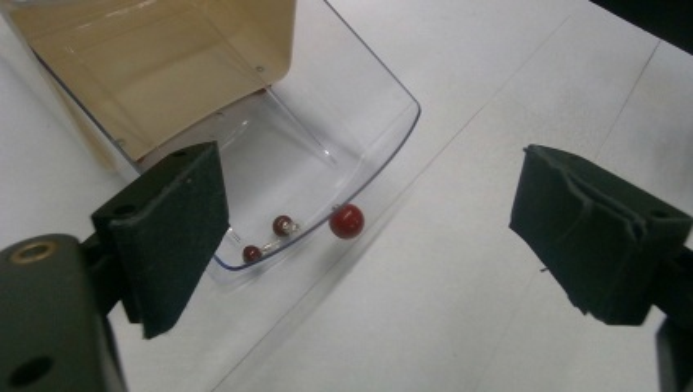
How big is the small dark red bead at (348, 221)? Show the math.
Physical size ≈ 1.5 cm
Opposite edges: (336, 234), (359, 211)
Size in the image = √((359 − 336)² + (234 − 211)²) = 33 px
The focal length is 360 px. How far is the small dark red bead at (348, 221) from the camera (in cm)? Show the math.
Depth = focal length × physical size / size in the image = 360 × 1.5 / 33 = 16.4 cm
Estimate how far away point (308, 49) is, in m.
0.270
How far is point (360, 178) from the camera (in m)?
0.219
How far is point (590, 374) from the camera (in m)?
0.184
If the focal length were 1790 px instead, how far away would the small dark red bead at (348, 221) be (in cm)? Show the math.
Depth = focal length × physical size / size in the image = 1790 × 1.5 / 33 = 81.4 cm
